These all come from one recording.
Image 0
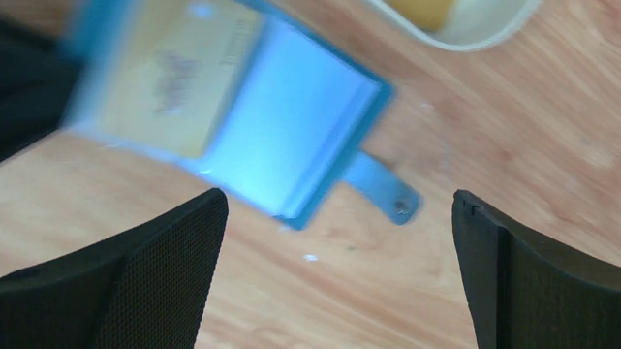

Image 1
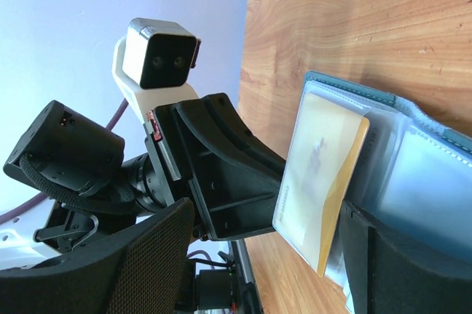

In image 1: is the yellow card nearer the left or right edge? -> right
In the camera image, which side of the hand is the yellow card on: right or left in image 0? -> left
